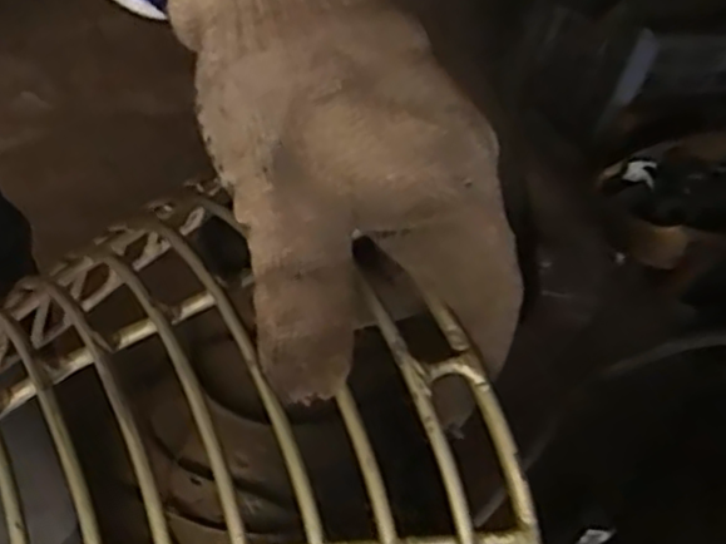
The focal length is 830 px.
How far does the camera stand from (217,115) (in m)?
0.242

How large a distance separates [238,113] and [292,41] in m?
0.024

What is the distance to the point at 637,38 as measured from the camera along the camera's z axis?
1.495m

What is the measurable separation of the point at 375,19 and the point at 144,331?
0.374ft

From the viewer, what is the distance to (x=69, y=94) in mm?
1547

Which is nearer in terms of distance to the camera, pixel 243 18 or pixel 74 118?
pixel 243 18

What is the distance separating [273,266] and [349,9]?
75 mm

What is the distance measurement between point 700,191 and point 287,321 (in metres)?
1.446

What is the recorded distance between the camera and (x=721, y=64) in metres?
1.673

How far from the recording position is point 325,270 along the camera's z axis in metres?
0.236

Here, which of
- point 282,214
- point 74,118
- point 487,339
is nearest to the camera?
point 282,214

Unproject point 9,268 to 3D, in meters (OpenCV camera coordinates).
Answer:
(-0.204, -0.002, 0.460)

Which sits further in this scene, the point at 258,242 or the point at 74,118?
the point at 74,118

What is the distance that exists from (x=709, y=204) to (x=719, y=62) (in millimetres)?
318

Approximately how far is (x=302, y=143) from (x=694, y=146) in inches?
55.71

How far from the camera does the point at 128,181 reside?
154.2 centimetres

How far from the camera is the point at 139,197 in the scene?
61.59 inches

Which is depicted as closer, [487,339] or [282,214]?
[282,214]

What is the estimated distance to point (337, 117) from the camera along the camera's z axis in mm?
234

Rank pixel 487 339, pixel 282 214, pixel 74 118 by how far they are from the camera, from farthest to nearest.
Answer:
pixel 74 118
pixel 487 339
pixel 282 214

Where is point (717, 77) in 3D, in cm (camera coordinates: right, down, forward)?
(63.7, -35.1, 166.7)

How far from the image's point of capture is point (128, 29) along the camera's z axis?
179.6 cm

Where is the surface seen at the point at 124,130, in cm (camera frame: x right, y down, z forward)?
(-46.9, -27.5, 160.9)
